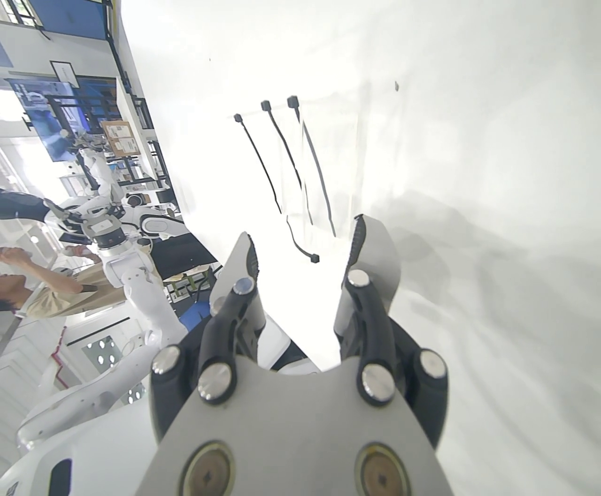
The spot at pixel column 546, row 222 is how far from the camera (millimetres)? Approximately 78 millimetres
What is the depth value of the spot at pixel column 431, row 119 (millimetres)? Approximately 97 millimetres
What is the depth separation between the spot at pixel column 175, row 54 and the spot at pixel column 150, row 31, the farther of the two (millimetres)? Approximately 55 millimetres
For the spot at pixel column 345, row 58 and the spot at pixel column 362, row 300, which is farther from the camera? The spot at pixel column 345, row 58
